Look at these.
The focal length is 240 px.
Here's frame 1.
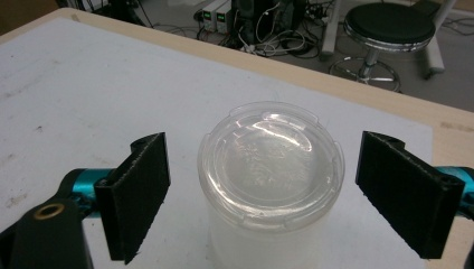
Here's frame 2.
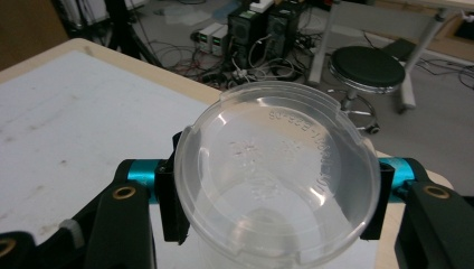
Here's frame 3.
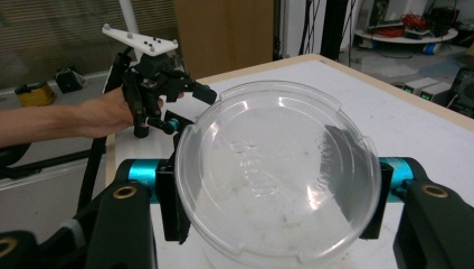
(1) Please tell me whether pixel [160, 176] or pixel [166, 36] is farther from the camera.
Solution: The farther one is pixel [166, 36].
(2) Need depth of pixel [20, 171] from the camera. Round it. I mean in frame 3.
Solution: It's about 1.15 meters away.
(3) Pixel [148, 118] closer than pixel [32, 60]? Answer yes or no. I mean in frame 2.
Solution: yes
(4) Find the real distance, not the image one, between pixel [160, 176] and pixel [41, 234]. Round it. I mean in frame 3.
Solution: Estimated: 1.20 meters.
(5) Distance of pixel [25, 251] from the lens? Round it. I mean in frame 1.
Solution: Its depth is about 0.05 meters.
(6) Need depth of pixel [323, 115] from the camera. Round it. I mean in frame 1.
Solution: Around 0.34 meters.
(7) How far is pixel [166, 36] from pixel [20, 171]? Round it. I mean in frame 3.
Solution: Roughly 1.21 meters in a straight line.
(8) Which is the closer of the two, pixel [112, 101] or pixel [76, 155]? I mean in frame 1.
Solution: It looks like pixel [76, 155] is nearer.
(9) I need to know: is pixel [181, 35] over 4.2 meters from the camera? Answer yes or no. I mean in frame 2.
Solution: no
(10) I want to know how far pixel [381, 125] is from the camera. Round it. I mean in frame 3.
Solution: 0.39 meters, roughly.
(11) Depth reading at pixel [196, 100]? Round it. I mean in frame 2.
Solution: The depth is 0.53 meters.
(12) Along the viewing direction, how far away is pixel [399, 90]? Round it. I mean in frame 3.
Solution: 0.52 meters from the camera.
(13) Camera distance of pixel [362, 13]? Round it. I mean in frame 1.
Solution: It's about 0.98 meters away.
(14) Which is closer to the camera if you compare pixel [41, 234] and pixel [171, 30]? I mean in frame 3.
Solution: Pixel [41, 234] is closest.
